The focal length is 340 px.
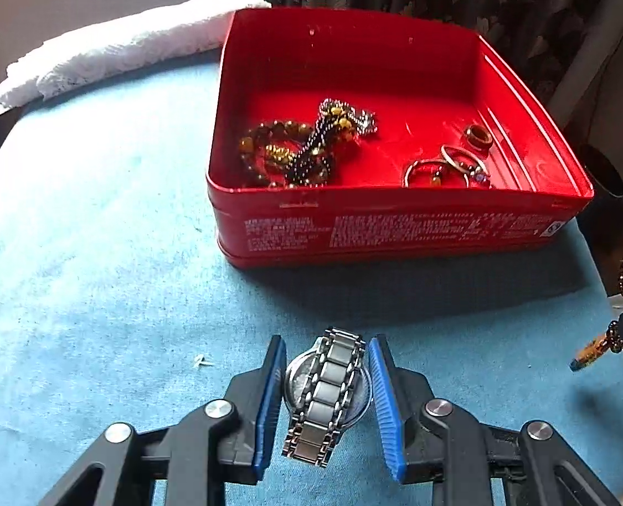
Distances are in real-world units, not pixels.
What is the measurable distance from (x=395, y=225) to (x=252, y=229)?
73 mm

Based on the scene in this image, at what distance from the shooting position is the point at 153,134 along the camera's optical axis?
24.5 cm

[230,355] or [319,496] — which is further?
[230,355]

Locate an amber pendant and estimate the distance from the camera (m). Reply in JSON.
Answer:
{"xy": [591, 354], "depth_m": 0.137}

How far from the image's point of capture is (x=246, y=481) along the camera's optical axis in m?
0.066

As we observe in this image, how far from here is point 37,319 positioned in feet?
0.535

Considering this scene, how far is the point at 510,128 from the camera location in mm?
259

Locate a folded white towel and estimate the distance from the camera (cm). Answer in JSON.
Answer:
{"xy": [123, 41], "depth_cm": 26.5}

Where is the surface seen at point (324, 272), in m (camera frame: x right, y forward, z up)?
(0.008, 0.199, -0.012)

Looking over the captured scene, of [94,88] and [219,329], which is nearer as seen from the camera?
[219,329]

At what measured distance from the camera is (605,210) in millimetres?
744

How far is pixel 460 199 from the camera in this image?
158mm

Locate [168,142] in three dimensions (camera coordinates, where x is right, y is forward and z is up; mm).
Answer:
(-113, 242, 87)

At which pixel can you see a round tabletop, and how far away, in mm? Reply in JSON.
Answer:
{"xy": [67, 279], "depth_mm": 180}

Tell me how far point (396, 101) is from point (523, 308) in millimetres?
215

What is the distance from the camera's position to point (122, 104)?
26.5cm

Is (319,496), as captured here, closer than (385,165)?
Yes

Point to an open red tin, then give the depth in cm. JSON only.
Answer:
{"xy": [383, 223], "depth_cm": 17.0}

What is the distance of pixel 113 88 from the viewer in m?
0.278

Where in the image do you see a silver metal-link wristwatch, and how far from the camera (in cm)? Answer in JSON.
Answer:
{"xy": [328, 395], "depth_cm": 10.5}

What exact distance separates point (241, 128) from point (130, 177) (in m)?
0.093

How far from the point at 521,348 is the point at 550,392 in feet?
0.127
